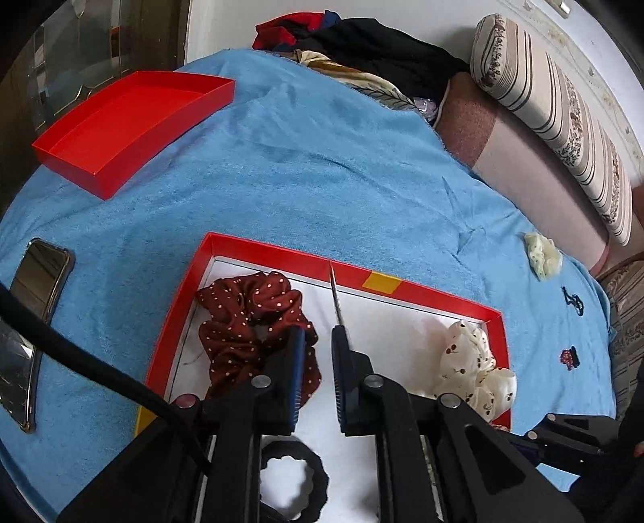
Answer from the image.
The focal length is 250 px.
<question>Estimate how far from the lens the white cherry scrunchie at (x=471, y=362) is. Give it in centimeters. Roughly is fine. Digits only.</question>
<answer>14</answer>
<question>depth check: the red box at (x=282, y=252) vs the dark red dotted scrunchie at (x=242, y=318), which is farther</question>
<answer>red box</answer>
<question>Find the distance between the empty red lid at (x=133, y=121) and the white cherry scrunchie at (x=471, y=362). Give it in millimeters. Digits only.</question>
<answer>441</answer>
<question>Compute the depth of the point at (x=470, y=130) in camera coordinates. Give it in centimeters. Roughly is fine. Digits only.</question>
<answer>38</answer>
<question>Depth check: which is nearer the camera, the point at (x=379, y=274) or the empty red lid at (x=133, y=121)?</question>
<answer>point at (x=379, y=274)</answer>
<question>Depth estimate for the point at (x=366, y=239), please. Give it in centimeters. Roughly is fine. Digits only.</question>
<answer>21</answer>
